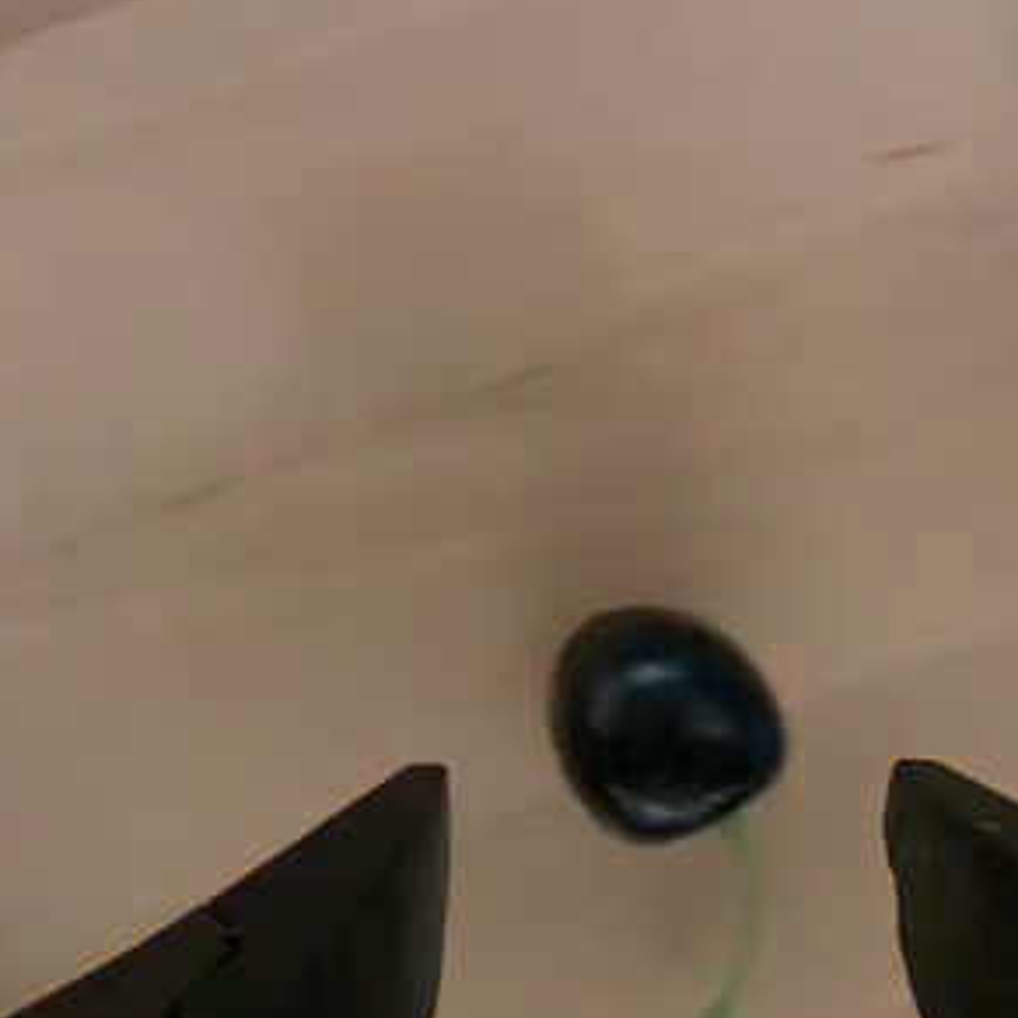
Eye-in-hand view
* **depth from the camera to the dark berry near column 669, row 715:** 11.5 centimetres
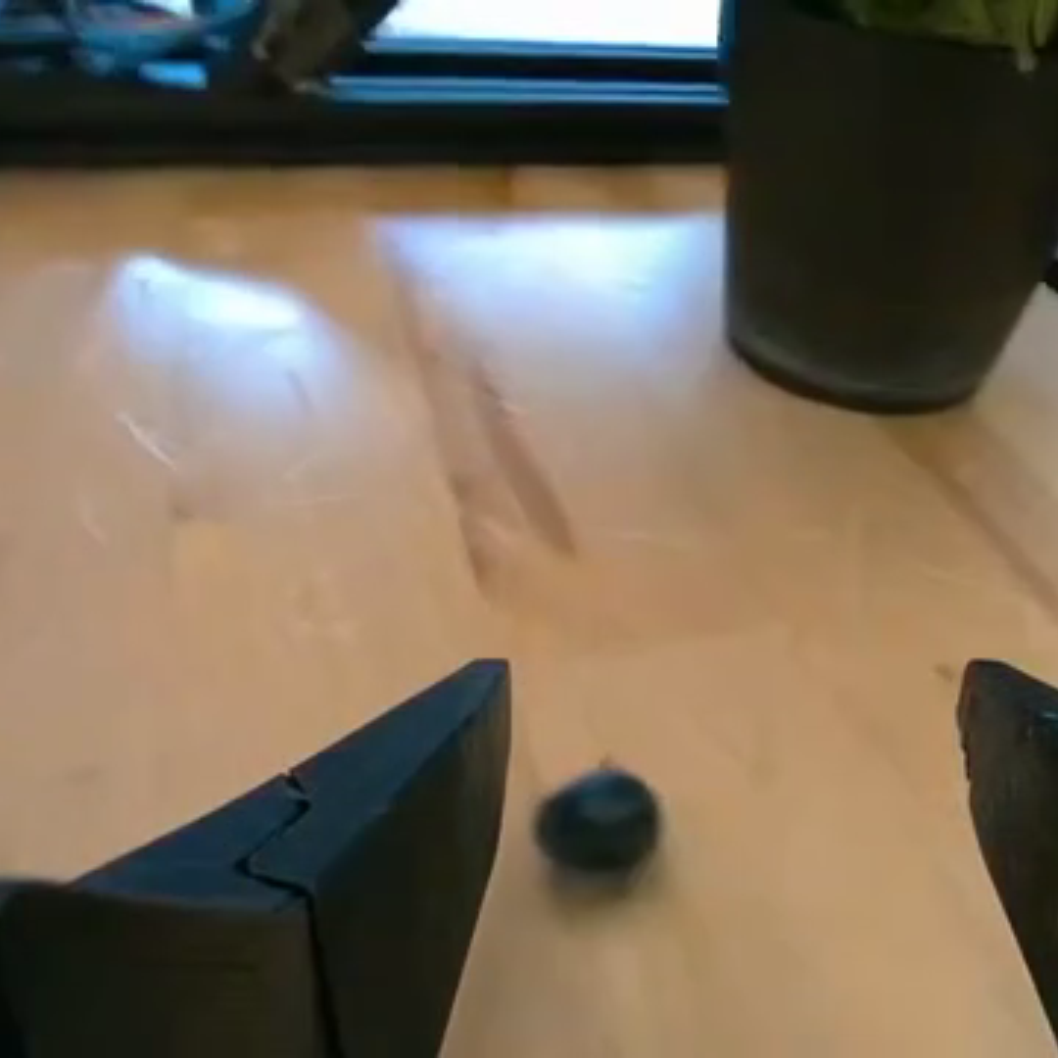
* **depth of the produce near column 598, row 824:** 11.8 centimetres
